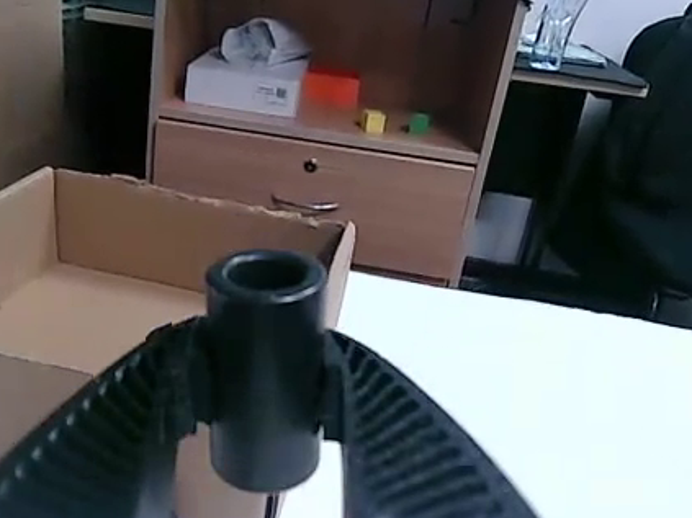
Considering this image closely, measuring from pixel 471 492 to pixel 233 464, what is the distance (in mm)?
63

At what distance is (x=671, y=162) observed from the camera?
1.805m

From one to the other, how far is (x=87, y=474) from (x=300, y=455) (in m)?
0.055

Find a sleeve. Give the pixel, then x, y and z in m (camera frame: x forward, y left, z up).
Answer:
(265, 334), at (0.132, 0.014, -0.014)

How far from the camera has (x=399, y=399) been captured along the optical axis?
0.116 m

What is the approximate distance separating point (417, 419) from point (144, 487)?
0.132 ft

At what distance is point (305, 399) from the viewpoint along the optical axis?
0.463 ft

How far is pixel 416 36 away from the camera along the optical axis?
153.5 centimetres

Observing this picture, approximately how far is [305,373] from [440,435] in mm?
38

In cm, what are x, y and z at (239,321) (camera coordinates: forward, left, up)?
(13.2, 1.9, -1.1)

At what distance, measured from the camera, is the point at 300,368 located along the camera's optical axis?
0.138m

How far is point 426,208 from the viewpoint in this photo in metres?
1.313

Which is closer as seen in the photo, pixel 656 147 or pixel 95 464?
pixel 95 464

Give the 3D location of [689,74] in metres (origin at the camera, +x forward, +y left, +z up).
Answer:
(1.759, -0.789, 0.428)

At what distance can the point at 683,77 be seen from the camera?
1.766 meters

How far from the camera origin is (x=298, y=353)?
0.448 ft

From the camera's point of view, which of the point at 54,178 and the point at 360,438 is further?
the point at 54,178
